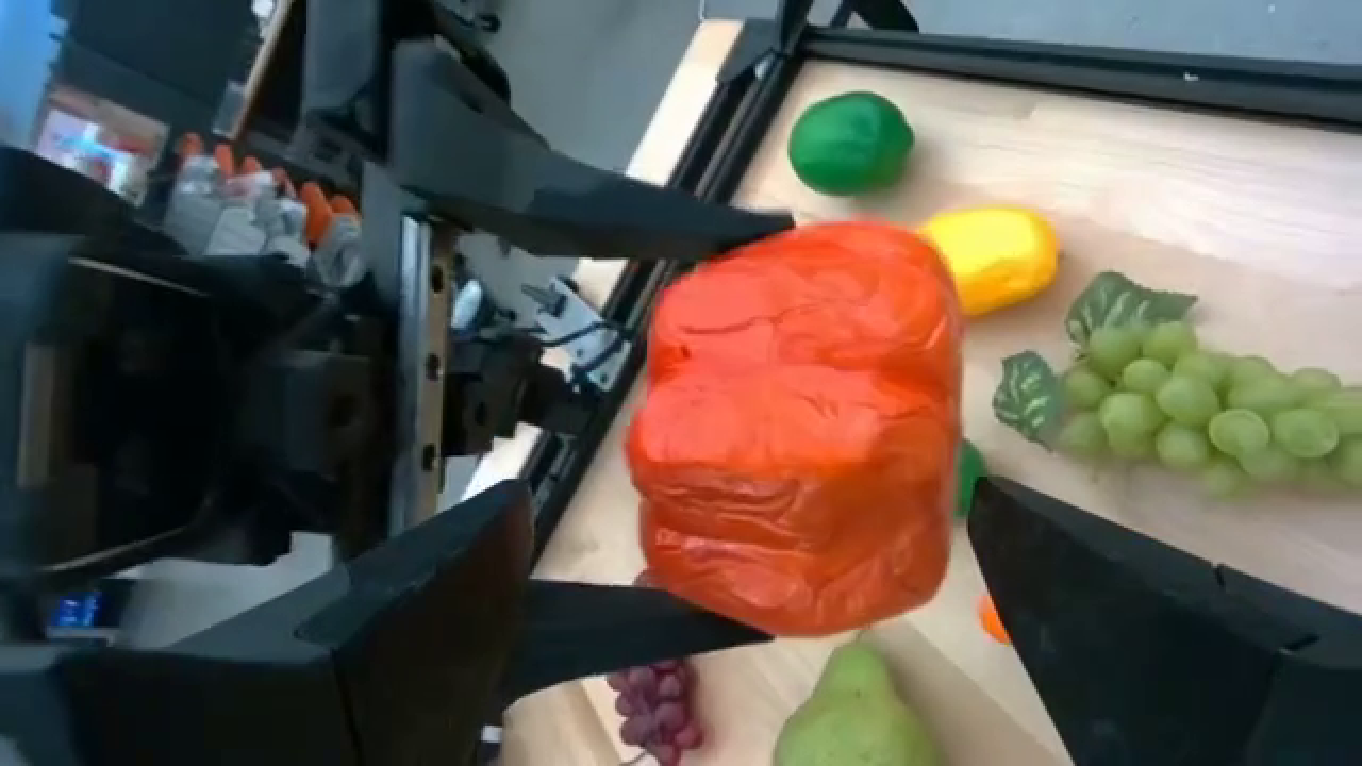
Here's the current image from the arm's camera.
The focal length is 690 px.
In the real world, how wide is the wrinkled orange-red fruit located at x=796, y=424? Answer: around 5.1 cm
What's the camera depth reading for the wrinkled orange-red fruit located at x=796, y=424? Answer: around 10.0 cm
Let me know the depth of the pear. Answer: around 32.5 cm
